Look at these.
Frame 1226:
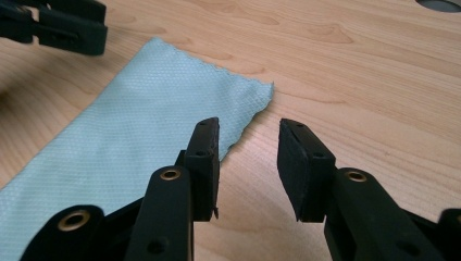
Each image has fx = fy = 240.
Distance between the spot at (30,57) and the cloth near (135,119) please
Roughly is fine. 17 cm
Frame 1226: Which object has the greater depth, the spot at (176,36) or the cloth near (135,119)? The spot at (176,36)
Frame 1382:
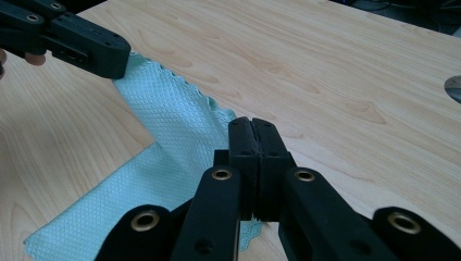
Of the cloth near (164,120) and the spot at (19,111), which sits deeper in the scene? The spot at (19,111)
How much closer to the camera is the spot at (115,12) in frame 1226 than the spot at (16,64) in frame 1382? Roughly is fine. 7 cm
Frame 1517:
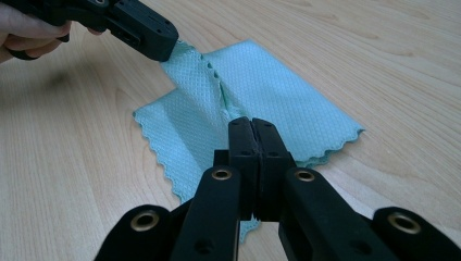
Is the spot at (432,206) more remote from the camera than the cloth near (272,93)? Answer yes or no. No
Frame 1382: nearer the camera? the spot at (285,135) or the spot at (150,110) The spot at (150,110)
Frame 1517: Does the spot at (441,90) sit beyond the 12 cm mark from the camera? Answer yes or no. Yes
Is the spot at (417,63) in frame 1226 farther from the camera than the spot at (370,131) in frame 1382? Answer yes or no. No
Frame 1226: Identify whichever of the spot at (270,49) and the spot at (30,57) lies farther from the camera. The spot at (30,57)
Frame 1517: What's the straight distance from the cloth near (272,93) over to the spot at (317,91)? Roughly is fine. 3 cm
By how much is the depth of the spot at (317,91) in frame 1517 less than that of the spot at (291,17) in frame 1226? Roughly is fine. 3 cm
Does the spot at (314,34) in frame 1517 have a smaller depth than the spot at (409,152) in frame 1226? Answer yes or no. No
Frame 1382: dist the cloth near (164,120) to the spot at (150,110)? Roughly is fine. 1 cm
